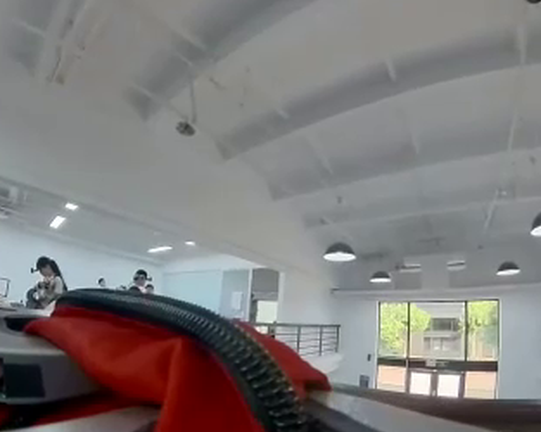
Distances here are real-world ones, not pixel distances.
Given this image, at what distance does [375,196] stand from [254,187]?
244.8 centimetres

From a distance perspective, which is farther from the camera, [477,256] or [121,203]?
[477,256]

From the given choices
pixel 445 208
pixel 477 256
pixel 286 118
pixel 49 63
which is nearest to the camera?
pixel 49 63

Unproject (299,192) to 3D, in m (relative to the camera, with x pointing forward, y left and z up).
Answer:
(5.271, -0.589, 0.474)

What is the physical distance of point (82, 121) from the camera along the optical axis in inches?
110.90

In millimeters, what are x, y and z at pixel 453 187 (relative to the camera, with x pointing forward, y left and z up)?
(4409, -3406, 618)

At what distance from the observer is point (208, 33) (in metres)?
2.482

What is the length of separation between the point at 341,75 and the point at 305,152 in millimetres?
1616

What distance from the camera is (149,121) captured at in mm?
3457

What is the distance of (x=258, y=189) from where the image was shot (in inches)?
210.50

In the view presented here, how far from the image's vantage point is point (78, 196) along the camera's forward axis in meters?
2.748

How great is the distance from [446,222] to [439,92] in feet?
11.031

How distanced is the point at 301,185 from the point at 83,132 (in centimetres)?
389.2

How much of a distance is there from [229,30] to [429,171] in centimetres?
379.1

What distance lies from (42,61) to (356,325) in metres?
8.986

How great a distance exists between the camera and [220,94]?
337.7 centimetres

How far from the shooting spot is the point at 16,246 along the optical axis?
17.973 ft

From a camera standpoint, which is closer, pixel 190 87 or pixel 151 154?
pixel 190 87

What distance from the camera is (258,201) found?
535.2cm

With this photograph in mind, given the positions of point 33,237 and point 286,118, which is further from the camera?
point 33,237

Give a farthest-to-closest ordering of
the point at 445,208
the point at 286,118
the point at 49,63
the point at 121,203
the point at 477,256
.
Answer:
the point at 477,256 > the point at 445,208 > the point at 286,118 > the point at 121,203 > the point at 49,63

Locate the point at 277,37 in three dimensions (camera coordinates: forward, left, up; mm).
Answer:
(2489, -88, 1845)

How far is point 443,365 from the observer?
227.76 inches
